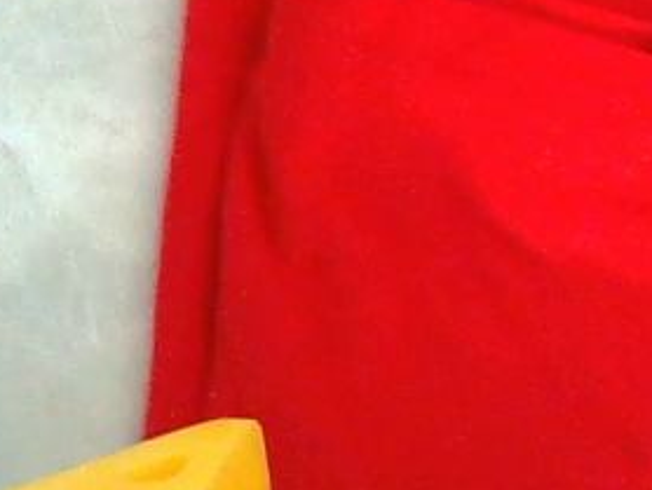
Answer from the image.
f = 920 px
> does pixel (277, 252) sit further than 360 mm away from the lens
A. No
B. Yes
A
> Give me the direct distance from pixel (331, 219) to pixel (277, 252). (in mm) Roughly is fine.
12 mm
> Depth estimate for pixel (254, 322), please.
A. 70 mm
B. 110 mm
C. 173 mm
C
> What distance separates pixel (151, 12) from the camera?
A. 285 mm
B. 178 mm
B
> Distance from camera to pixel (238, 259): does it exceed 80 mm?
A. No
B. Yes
B
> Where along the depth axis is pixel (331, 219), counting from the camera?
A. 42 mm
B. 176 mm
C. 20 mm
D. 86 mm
B
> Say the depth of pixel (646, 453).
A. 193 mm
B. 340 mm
A
